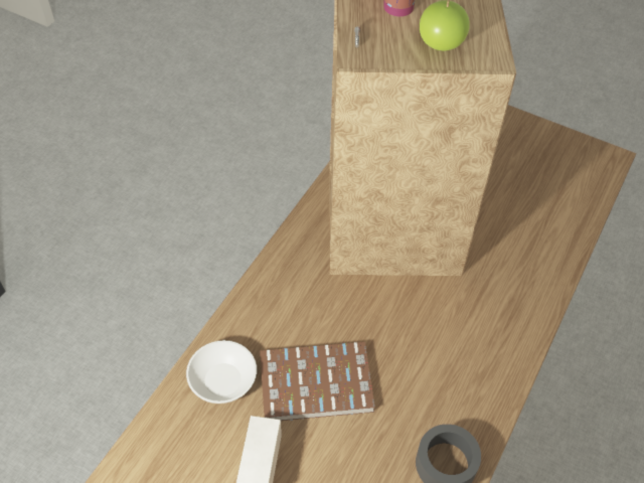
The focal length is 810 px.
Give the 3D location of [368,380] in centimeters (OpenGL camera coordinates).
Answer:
(8.5, -25.4, -148.1)

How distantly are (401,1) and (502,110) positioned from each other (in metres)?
0.233

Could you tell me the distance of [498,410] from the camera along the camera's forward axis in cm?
147.0

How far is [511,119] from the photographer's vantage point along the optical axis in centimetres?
192.1

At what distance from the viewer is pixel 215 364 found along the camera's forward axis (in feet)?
4.968

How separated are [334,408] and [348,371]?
77mm

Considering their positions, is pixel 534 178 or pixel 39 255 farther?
pixel 39 255

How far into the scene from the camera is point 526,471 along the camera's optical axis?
7.443 ft

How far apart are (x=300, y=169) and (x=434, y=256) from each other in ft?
4.616

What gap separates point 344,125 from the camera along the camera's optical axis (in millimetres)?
1307

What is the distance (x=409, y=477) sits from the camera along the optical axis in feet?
4.570

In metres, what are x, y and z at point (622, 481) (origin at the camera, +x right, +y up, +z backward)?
(0.838, -0.670, -2.254)

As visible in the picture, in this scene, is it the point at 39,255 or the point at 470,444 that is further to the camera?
the point at 39,255

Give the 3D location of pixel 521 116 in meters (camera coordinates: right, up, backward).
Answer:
(0.476, 0.298, -1.927)

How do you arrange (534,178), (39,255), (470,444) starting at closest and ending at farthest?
(470,444)
(534,178)
(39,255)

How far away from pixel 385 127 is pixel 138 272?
154.6 cm

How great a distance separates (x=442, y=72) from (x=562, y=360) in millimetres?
1511

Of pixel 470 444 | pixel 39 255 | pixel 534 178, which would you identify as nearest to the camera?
pixel 470 444

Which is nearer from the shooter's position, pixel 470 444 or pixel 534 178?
pixel 470 444

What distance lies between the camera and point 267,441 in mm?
1359

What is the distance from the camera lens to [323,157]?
2.975m

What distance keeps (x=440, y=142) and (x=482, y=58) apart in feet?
0.522

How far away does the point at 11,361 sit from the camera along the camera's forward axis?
8.059 feet
